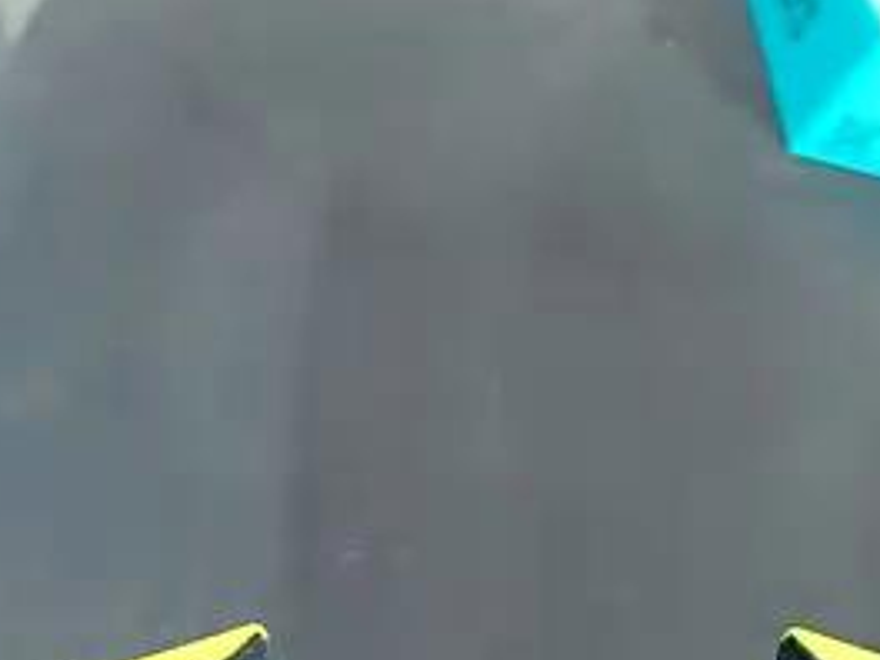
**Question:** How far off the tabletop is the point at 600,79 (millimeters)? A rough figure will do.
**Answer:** Around 0 millimetres.

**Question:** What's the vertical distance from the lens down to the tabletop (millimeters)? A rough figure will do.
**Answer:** Around 370 millimetres.

